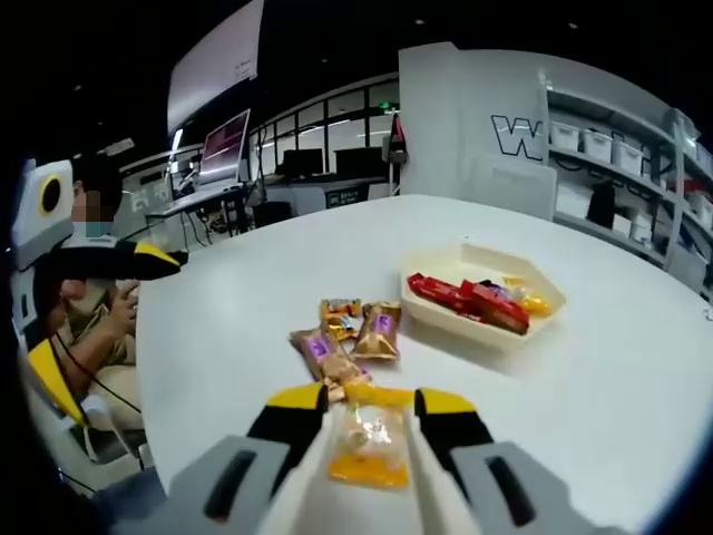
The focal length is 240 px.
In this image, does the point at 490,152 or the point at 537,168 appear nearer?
the point at 537,168

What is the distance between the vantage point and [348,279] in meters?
0.32

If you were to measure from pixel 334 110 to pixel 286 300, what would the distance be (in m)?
4.36

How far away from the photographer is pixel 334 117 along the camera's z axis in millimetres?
3433

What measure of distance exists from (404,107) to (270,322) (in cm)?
280.9

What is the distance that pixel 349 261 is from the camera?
37.2 cm

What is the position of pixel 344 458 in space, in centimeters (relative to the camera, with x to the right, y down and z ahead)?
(-1.3, 9.9, 10.0)

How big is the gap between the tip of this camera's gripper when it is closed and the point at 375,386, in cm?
3.4

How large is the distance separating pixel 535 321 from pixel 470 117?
2647mm

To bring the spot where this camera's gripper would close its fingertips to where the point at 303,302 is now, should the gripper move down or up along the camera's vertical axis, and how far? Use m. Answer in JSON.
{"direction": "up", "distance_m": 0.027}

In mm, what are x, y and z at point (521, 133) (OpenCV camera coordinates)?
(1603, -1516, 1679)

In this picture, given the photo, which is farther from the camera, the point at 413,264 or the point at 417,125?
the point at 417,125

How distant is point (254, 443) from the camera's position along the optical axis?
0.166 ft

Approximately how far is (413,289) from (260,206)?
2.63 metres

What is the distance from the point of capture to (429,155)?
88.75 inches

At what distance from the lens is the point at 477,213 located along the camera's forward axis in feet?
2.47

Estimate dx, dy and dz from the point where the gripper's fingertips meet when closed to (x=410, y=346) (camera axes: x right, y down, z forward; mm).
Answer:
(27, 6, 77)

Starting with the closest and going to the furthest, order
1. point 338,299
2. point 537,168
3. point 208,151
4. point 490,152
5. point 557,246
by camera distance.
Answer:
1. point 338,299
2. point 557,246
3. point 208,151
4. point 537,168
5. point 490,152

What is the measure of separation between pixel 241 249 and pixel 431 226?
453 millimetres

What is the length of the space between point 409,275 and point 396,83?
3693 millimetres

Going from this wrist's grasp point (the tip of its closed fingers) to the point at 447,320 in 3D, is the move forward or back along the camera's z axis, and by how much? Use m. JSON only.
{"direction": "forward", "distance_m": 0.064}

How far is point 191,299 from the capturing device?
0.27 m

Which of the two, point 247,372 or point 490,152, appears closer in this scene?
point 247,372

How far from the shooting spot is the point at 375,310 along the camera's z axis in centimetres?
22.6

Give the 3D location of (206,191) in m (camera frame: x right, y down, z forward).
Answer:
(-0.561, -0.304, 0.626)

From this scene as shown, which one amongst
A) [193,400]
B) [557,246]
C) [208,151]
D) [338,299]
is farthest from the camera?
[208,151]

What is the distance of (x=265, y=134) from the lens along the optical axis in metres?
4.55
